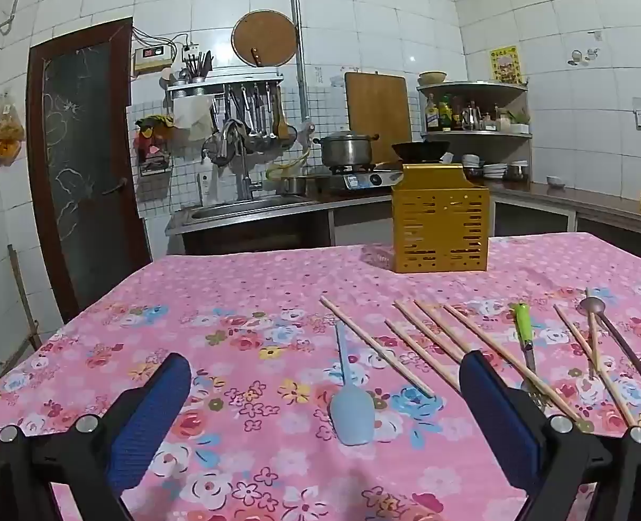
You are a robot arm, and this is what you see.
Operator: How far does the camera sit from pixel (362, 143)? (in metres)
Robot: approx. 1.4 meters
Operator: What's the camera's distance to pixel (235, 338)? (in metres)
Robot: approx. 0.3 meters
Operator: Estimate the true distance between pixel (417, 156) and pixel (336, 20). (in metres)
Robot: approx. 1.0 meters
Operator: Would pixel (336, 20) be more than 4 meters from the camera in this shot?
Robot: no
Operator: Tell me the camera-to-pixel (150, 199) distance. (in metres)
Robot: approx. 1.5 meters
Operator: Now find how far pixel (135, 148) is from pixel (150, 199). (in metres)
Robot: approx. 0.3 meters
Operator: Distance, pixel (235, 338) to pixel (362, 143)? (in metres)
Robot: approx. 1.3 meters
